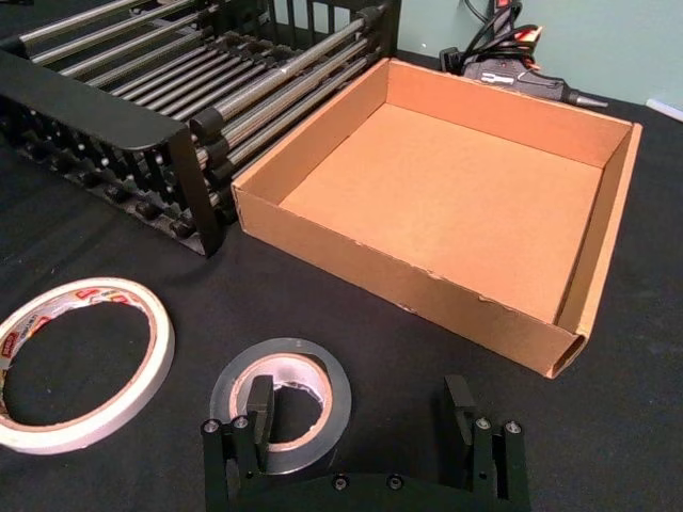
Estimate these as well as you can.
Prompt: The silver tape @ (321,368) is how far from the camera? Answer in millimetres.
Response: The silver tape @ (321,368) sits about 197 mm away.

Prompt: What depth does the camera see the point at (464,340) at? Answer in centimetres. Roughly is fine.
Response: Looks like 22 cm.

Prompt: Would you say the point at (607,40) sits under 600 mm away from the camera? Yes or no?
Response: Yes.

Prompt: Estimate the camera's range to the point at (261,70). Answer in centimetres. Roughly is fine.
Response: 41 cm from the camera.

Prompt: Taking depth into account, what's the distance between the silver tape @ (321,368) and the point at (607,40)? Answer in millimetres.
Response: Around 374 mm, point to point.

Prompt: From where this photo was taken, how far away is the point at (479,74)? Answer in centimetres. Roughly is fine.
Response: Depth: 37 cm.

